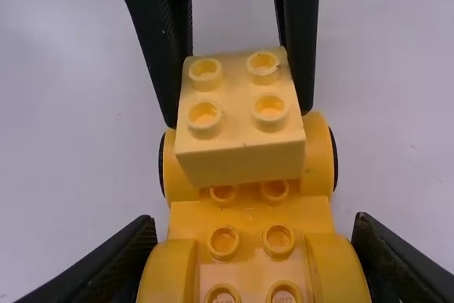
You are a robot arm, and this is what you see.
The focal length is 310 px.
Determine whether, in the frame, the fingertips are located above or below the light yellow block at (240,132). below
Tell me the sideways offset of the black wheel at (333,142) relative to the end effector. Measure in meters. 0.028 meters to the right
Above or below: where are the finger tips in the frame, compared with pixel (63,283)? above
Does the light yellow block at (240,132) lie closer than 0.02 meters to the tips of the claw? no
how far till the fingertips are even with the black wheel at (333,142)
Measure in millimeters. ~23 millimeters
